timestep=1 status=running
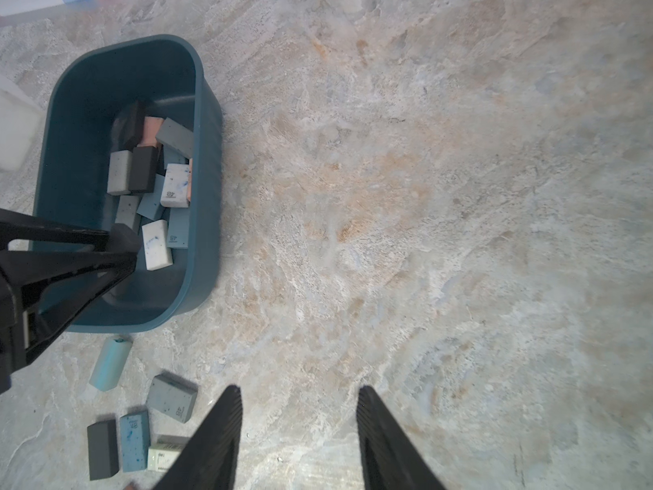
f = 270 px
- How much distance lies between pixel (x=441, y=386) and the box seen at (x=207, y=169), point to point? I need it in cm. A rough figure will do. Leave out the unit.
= 26
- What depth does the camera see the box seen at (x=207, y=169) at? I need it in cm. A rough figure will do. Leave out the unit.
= 23
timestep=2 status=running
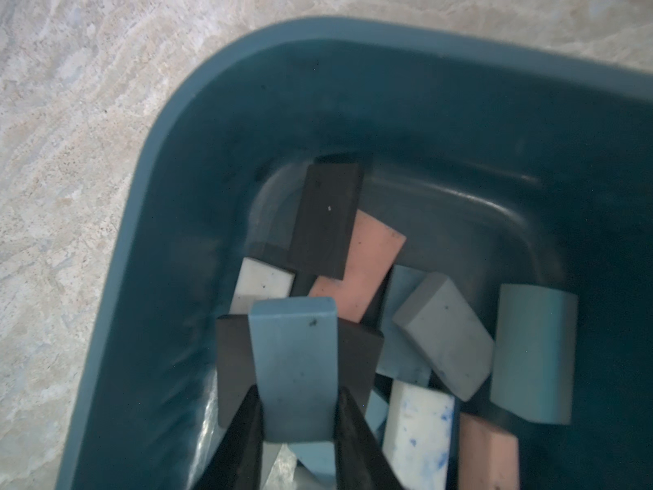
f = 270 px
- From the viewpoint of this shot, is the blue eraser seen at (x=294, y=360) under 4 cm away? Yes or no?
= No.
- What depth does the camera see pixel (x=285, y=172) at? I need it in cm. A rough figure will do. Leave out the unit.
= 13
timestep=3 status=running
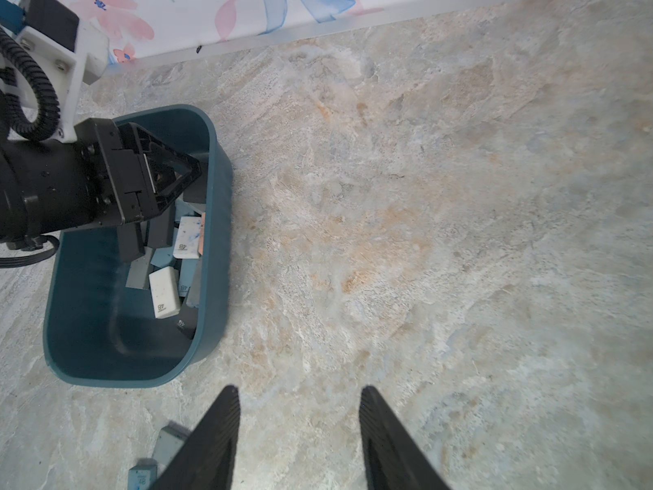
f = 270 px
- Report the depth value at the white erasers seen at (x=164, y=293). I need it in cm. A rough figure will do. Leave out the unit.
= 26
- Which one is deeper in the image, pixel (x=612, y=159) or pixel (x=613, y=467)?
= pixel (x=612, y=159)
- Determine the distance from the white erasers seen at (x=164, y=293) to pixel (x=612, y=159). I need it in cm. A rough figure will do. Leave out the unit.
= 43
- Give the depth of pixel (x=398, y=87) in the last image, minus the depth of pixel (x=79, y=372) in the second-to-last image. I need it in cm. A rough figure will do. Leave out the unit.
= 17
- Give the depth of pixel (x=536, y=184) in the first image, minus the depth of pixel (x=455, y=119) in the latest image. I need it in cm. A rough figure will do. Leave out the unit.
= -4
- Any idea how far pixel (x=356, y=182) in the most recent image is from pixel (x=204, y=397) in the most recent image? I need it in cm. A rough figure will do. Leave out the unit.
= 25
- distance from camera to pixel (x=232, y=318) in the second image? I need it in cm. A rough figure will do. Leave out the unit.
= 12
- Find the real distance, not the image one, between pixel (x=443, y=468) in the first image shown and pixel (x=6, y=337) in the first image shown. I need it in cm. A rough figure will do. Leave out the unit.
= 29
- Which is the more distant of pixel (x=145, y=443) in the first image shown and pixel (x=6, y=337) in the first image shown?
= pixel (x=145, y=443) in the first image shown
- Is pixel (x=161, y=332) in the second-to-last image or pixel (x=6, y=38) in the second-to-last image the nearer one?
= pixel (x=161, y=332) in the second-to-last image
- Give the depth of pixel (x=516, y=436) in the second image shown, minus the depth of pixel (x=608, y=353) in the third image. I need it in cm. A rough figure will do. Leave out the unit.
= -11
